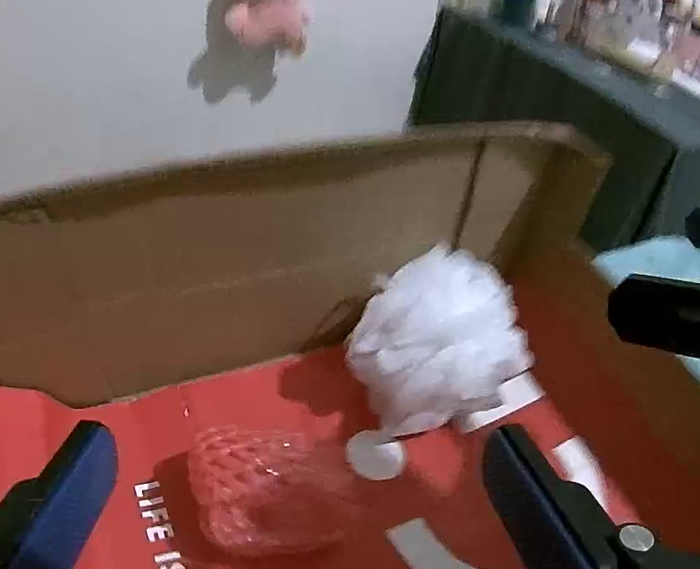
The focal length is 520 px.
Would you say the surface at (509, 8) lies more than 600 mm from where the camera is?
Yes

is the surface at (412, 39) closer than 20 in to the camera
No

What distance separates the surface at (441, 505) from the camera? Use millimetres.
The camera is 246 mm from the surface at (441, 505).

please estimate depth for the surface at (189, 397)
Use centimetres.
Close to 27 cm.

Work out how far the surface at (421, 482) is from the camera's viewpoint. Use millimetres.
Looks like 255 mm.

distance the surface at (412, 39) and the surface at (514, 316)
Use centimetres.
It's about 96 cm.

